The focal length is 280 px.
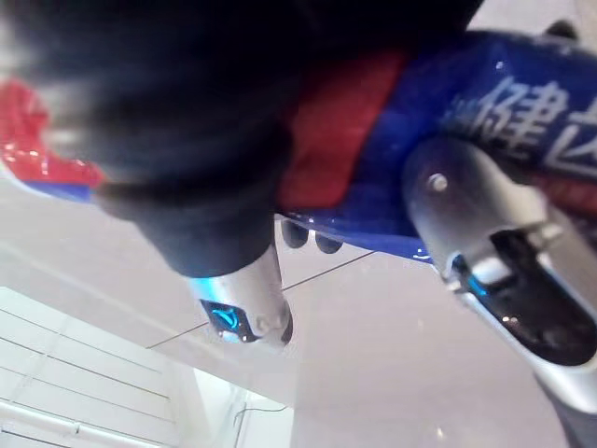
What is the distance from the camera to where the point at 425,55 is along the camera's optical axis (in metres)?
0.068

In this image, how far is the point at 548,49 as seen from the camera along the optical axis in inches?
2.51

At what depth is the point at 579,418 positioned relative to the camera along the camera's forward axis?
0.051 metres

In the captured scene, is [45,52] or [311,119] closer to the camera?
[45,52]

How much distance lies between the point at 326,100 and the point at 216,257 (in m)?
0.055

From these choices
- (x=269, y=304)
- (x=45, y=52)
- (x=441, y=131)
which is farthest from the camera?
(x=269, y=304)

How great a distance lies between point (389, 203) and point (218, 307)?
0.202 feet

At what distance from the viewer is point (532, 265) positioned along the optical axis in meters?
0.050

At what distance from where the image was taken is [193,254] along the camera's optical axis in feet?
0.256

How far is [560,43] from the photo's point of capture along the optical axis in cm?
6.4

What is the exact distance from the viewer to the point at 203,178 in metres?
0.065

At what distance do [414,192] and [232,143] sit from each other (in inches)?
1.80

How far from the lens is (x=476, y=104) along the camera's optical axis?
0.216ft

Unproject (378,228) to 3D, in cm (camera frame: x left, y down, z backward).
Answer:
(-2.6, -0.2, -8.6)

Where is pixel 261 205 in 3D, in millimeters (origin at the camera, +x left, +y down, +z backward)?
(8, -8, -79)

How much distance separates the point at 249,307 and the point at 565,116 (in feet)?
0.310

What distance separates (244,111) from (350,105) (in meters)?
0.033

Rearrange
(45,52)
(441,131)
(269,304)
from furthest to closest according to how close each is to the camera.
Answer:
(269,304), (441,131), (45,52)

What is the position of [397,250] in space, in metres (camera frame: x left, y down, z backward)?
(-0.034, 0.005, -0.090)

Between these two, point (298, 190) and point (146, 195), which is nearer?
point (146, 195)

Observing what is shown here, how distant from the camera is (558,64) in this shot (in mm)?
63

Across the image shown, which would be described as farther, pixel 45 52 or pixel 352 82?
pixel 352 82

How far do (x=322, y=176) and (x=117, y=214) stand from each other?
57mm
